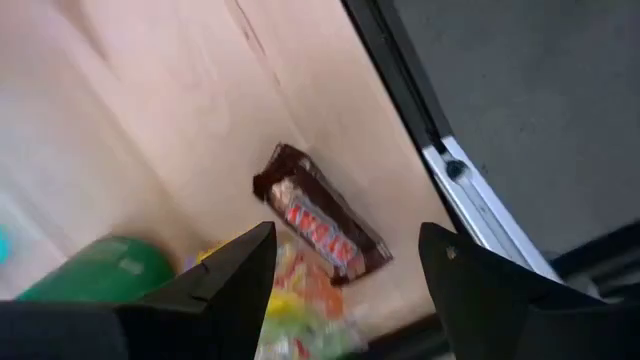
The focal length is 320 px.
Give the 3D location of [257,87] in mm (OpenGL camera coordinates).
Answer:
(-35, 51, -174)

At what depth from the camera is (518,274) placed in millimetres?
70

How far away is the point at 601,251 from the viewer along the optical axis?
19.5 centimetres

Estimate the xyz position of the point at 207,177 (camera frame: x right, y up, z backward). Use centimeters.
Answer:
(-6.7, 0.3, -19.0)

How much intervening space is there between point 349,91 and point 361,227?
7.8 cm

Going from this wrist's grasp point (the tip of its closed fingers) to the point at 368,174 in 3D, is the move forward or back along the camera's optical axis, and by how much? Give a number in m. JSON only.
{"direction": "forward", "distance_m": 0.081}

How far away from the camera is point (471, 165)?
17.7 centimetres

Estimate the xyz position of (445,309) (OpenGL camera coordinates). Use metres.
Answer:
(0.034, -0.035, -0.088)

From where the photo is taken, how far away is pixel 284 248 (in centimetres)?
20.4

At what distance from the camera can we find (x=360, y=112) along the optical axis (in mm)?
179

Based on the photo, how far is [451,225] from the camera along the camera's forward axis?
0.200 metres

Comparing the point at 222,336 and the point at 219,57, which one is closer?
the point at 222,336

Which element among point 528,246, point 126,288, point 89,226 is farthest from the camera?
point 89,226

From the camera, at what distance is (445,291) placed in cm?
8.8

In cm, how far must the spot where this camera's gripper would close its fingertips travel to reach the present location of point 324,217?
7.6

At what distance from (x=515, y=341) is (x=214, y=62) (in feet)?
0.562

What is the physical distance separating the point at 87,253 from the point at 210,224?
7.0cm

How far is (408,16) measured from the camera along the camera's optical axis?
17.0cm

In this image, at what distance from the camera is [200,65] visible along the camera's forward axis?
0.558 ft

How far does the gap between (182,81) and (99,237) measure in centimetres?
11.5

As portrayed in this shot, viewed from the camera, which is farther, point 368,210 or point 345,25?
point 368,210

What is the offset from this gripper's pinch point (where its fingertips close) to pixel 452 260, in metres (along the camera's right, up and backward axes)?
(0.024, -0.001, 0.026)

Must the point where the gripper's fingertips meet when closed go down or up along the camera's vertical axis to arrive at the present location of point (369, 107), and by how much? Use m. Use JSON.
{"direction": "up", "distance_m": 0.060}

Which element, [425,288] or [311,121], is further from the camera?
[425,288]

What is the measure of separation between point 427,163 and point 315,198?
0.069 m

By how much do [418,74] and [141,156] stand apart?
0.531 ft

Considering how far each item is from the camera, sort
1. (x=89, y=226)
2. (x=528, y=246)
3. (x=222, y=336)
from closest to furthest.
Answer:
1. (x=222, y=336)
2. (x=528, y=246)
3. (x=89, y=226)
